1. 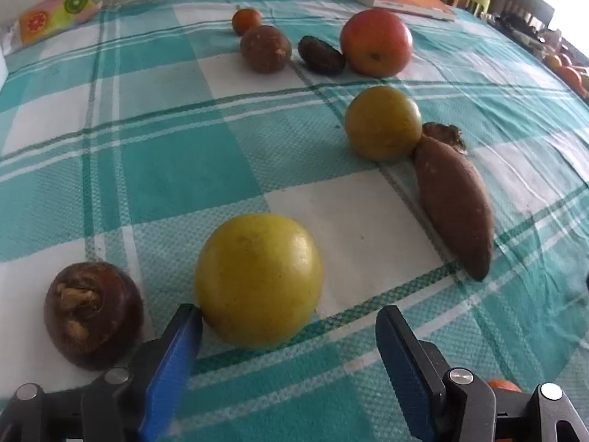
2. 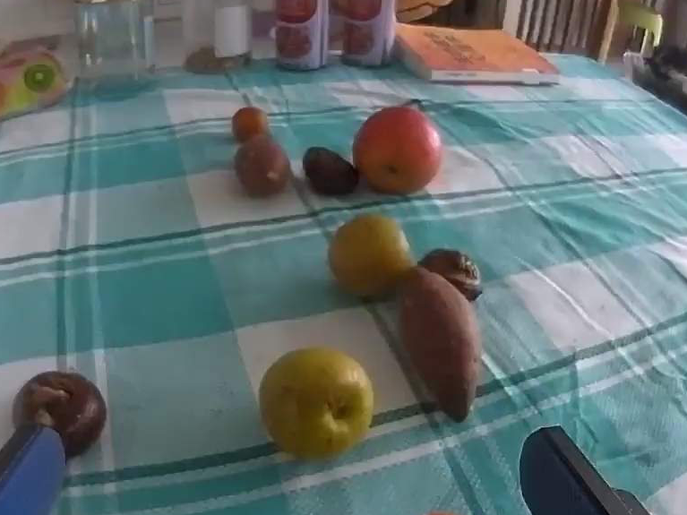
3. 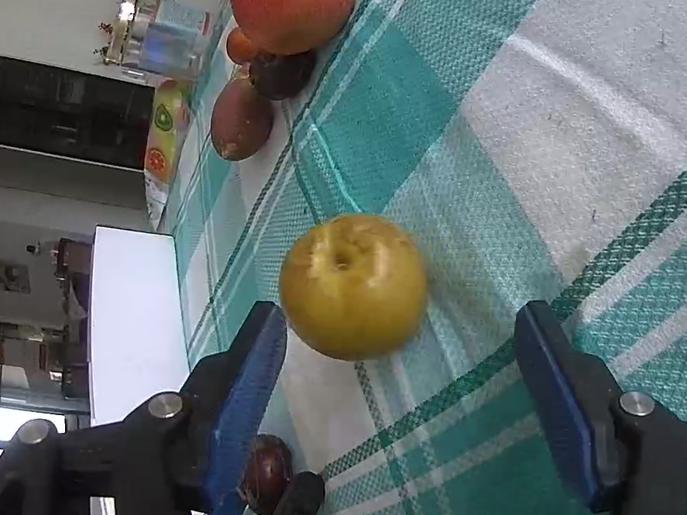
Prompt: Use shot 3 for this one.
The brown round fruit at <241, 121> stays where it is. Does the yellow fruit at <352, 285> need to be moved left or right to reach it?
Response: Left

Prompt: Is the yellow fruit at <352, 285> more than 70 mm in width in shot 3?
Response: No

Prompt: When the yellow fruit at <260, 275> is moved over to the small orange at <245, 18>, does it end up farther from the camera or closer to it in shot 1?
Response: Farther

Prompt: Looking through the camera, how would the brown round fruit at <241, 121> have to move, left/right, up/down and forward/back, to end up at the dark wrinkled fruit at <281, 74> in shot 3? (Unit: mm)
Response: 30 mm to the right, then 25 mm up, then 19 mm back

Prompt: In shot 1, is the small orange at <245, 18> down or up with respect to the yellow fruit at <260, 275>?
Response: Up

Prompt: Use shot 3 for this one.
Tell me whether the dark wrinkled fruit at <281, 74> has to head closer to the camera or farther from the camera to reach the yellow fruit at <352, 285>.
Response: Closer

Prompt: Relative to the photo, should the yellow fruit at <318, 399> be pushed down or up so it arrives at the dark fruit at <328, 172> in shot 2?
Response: Up

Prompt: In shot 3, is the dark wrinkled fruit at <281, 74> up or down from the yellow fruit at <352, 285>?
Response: Up

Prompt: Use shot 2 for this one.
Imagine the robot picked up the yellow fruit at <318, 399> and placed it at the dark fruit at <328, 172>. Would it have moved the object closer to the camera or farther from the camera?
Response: Farther

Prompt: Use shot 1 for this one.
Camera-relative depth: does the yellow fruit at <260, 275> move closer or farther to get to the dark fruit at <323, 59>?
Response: Farther

